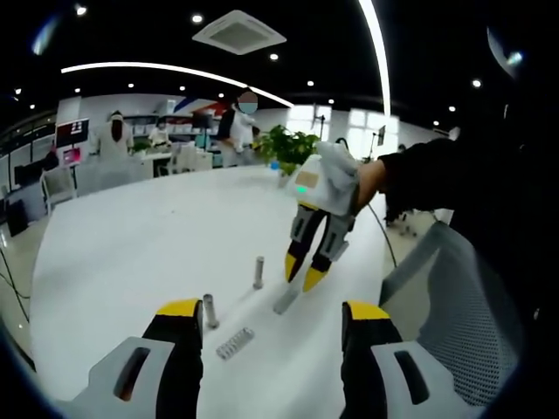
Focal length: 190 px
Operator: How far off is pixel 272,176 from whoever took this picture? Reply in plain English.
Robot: The range from the camera to pixel 272,176 is 48.7 inches.
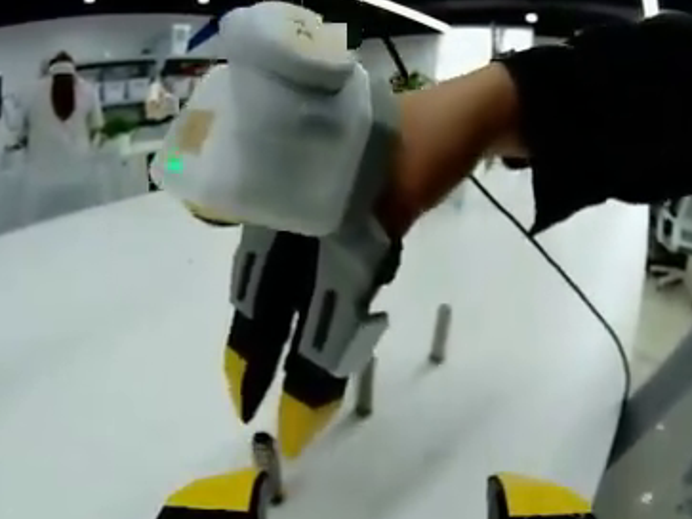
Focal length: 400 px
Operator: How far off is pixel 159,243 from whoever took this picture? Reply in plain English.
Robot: The range from the camera to pixel 159,243 is 27.2 inches.
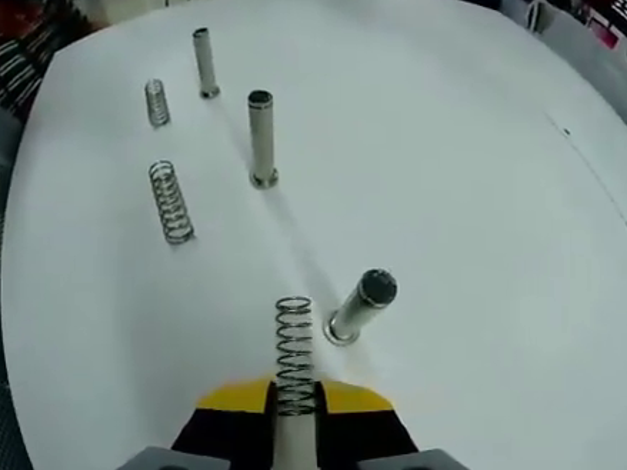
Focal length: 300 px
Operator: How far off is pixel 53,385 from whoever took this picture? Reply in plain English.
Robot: The range from the camera to pixel 53,385 is 3.9 inches.
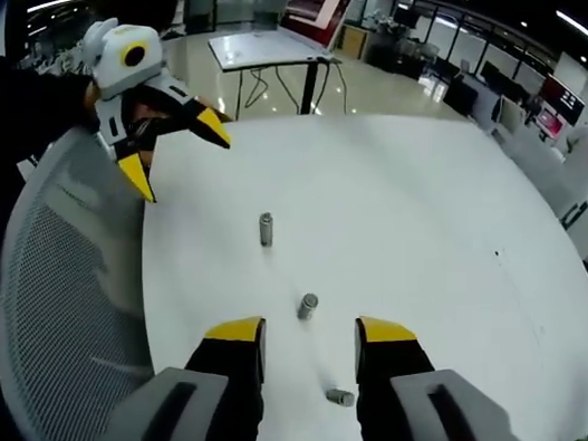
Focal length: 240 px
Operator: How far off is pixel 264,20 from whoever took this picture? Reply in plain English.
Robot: The range from the camera to pixel 264,20 is 140.7 inches.
